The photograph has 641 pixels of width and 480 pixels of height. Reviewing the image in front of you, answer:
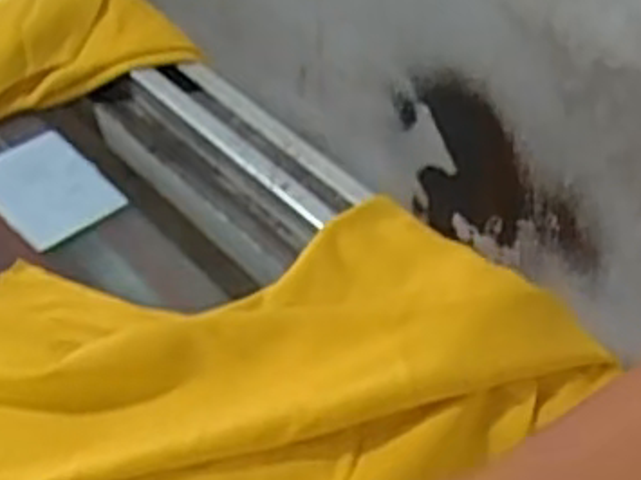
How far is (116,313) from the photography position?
660mm

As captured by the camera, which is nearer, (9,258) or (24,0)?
(9,258)

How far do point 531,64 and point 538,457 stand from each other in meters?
1.05

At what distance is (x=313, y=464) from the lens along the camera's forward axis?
1.831 feet

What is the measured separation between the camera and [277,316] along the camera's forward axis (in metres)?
0.61

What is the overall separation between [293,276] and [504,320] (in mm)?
142

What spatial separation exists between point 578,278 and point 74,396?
1051 mm

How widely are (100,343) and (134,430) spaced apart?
6.1 centimetres

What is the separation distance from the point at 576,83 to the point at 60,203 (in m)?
0.84

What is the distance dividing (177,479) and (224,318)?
10.6cm

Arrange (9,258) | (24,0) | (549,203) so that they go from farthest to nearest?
(549,203) > (24,0) > (9,258)

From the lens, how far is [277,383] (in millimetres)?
582

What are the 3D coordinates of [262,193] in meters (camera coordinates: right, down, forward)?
(-0.041, -0.032, 0.738)

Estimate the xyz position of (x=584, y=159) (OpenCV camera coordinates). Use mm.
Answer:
(351, -106, 1372)

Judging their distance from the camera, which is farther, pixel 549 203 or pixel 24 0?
pixel 549 203

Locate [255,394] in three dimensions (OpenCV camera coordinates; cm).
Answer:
(-3.6, 8.7, 57.9)

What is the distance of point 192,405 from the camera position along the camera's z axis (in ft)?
1.92

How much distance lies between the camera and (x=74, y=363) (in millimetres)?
611

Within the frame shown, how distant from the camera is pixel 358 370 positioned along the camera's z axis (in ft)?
1.90

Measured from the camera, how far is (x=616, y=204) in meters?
1.41

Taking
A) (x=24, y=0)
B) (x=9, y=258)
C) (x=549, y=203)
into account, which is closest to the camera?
(x=9, y=258)

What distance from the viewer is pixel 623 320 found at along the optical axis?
4.535 feet
